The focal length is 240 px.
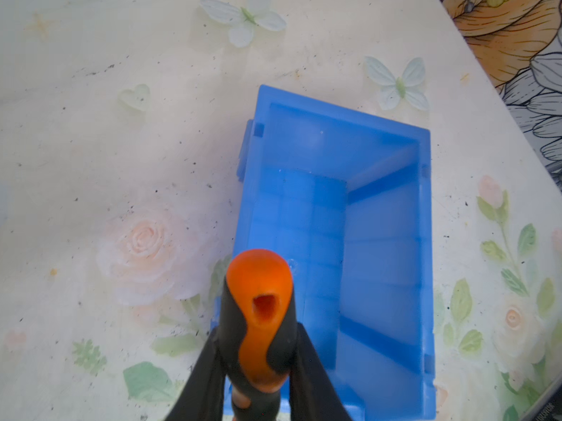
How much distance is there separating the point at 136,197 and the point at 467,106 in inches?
19.41

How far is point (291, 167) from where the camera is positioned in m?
0.295

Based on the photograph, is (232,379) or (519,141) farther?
(519,141)

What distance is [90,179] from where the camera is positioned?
0.239m

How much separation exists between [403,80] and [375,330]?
0.335 metres

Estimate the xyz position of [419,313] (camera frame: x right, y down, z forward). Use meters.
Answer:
(0.101, 0.071, 0.192)

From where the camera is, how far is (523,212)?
0.388 metres

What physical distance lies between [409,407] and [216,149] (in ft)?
0.920

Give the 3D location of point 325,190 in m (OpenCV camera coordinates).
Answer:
(0.053, -0.024, 0.308)

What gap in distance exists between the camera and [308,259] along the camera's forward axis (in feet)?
0.941

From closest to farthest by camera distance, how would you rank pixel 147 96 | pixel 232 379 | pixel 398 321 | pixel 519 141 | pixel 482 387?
pixel 232 379, pixel 398 321, pixel 147 96, pixel 482 387, pixel 519 141

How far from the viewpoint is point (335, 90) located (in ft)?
1.122

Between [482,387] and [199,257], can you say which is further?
[482,387]

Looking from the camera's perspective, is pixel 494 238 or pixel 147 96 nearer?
pixel 147 96

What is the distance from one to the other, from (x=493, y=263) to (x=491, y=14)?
405 mm

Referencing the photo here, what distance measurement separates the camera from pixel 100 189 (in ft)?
0.788

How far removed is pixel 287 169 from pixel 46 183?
262mm

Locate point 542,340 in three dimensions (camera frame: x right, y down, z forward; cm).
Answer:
(33.8, 15.8, 35.4)

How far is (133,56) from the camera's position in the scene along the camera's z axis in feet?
0.898

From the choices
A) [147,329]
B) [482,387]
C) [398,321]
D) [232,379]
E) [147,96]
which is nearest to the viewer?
[232,379]

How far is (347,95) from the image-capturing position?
0.345 meters

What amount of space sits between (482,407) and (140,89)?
538 mm

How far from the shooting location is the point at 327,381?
63 millimetres
